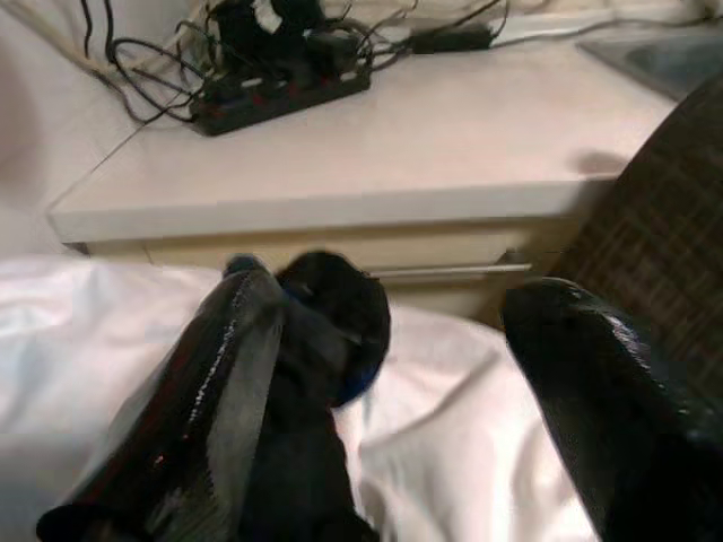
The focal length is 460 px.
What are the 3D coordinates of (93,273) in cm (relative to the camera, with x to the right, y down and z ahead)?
(-12.7, 0.5, 21.9)

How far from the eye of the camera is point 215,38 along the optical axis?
2.165ft

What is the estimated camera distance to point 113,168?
47.7cm

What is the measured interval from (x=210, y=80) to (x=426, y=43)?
0.381 metres

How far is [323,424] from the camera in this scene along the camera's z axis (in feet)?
0.560

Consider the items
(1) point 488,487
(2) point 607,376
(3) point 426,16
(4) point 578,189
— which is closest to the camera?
(2) point 607,376

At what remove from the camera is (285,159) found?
473 millimetres

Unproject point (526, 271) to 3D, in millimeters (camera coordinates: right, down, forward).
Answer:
(181, 9, 487)

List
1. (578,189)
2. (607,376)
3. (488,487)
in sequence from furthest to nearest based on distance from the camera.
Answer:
1. (578,189)
2. (488,487)
3. (607,376)

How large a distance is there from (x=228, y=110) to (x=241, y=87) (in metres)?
0.059

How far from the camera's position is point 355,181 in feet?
1.384

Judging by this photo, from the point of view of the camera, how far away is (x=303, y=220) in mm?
419

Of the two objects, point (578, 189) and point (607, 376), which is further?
point (578, 189)

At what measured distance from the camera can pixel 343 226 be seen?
0.444 meters

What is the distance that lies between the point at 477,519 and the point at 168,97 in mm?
602

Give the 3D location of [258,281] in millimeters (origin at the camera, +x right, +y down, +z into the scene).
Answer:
(-20, 4, 91)

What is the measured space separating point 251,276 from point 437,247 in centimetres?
38.2

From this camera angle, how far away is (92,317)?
0.189 m

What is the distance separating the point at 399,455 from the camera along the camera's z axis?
173mm

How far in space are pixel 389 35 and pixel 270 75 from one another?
25.8 cm

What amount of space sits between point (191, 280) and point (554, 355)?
0.216 m

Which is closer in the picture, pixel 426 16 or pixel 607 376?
pixel 607 376

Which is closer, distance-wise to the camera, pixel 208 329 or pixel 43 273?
pixel 208 329
